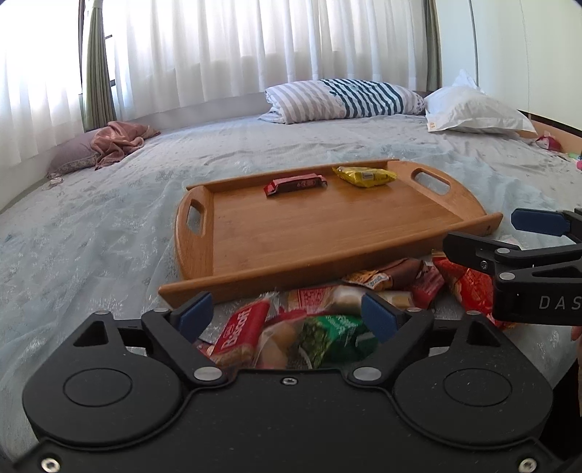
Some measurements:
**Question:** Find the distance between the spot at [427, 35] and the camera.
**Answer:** 56.4 in

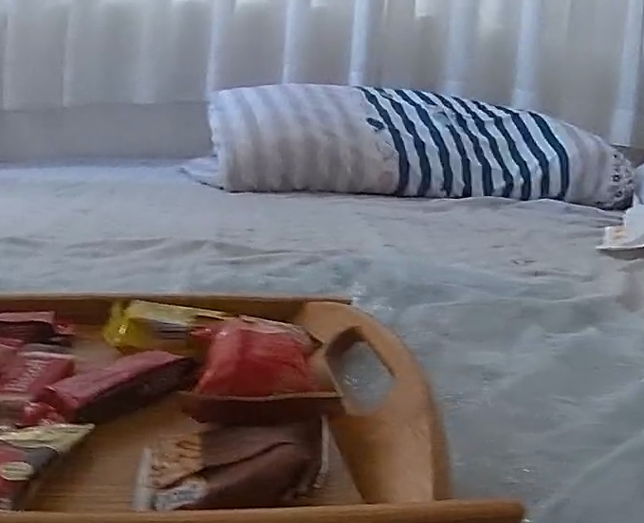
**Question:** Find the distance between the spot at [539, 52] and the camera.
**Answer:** 68.6 in

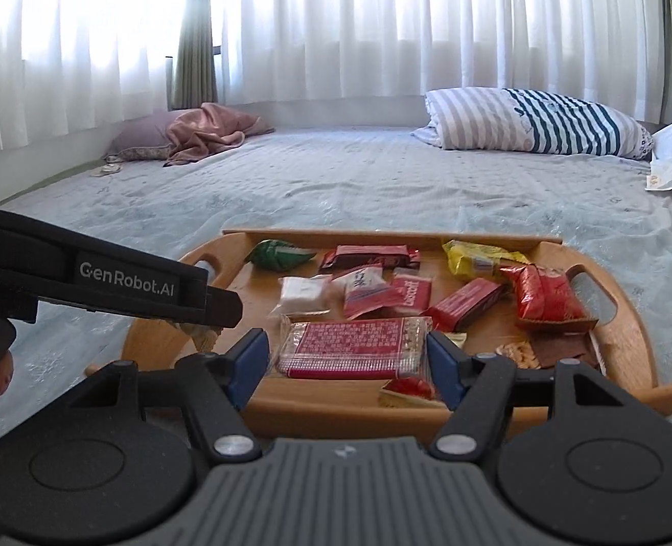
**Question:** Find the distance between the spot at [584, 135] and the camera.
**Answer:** 41.2 in

